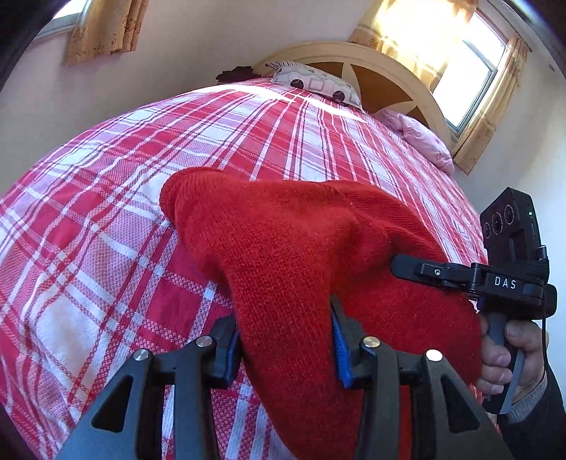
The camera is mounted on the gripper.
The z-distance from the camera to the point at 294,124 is 44 cm.
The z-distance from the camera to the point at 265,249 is 9 cm.
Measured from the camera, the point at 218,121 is 32 cm away.
